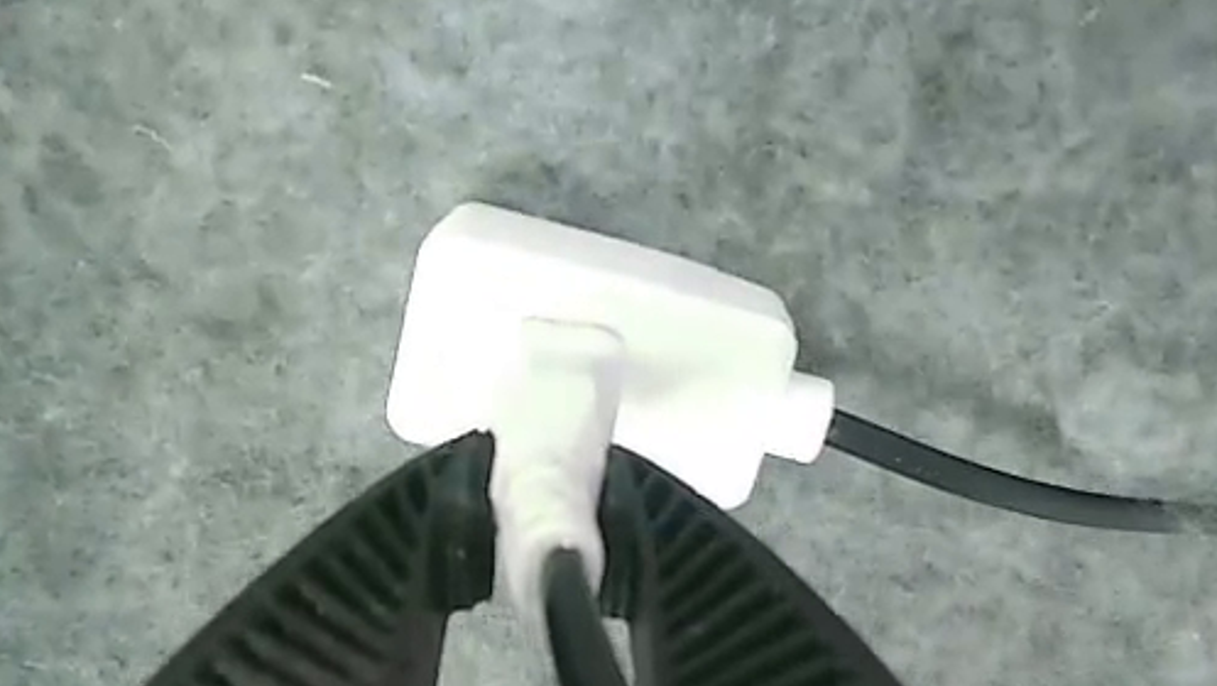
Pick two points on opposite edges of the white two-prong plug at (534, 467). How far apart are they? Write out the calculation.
Physical size: about 1.3 cm
Edge pixels: (493, 463), (603, 474)
Size in the image = sqrt((603 - 493)^2 + (474 - 463)^2) = 111 px
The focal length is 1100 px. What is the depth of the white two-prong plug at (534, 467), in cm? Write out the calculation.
Depth = focal length * physical size / size in the image = 1100 * 1.3 / 111 = 12.9 cm
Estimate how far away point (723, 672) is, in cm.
9.5
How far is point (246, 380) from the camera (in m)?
0.163
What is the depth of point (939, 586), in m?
0.170
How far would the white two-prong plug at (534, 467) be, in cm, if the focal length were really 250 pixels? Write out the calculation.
Depth = focal length * physical size / size in the image = 250 * 1.3 / 111 = 2.9 cm
